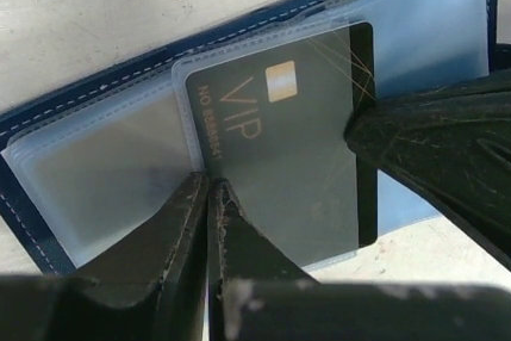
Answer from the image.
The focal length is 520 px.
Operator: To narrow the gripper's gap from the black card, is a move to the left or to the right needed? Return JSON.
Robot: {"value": "right"}
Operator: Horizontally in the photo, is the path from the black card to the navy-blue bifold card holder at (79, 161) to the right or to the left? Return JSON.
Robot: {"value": "left"}
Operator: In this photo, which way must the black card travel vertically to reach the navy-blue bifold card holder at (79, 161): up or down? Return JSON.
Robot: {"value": "down"}
